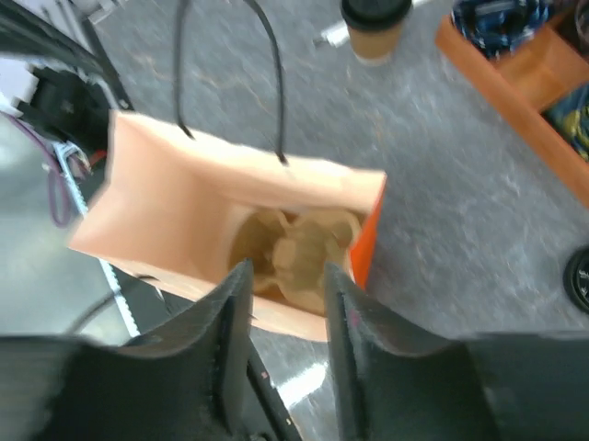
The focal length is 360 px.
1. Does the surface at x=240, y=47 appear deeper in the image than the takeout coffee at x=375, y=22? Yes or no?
Yes
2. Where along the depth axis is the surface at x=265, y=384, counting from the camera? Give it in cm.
Somewhere near 47.2 cm.
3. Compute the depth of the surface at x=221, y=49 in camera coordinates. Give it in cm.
Roughly 58.5 cm.
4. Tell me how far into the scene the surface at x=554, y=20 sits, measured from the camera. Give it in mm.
Maybe 443 mm.
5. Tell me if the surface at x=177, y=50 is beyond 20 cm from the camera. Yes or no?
Yes
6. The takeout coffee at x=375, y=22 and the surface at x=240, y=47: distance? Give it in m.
I get 0.234 m.
